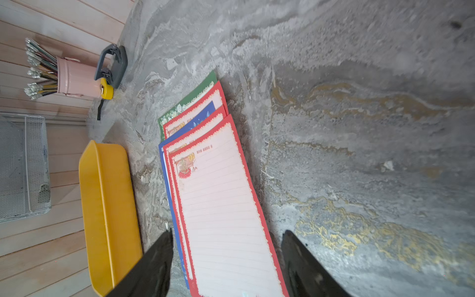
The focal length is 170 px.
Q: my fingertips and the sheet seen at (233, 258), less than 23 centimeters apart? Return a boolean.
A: True
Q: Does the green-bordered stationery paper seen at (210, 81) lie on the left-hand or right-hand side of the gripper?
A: Left
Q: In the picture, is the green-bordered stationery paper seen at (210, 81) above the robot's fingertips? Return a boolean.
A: True
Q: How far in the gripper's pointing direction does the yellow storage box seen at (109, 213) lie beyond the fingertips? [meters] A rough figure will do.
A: 0.20 meters
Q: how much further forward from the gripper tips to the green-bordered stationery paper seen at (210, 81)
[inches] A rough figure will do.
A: 7 inches
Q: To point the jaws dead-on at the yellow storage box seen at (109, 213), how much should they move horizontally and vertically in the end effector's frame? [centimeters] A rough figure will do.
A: Left 26 centimeters, then down 20 centimeters
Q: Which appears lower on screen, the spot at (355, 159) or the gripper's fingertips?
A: The gripper's fingertips
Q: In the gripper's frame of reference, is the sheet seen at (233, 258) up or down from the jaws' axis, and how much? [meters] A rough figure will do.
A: Down 0.14 meters
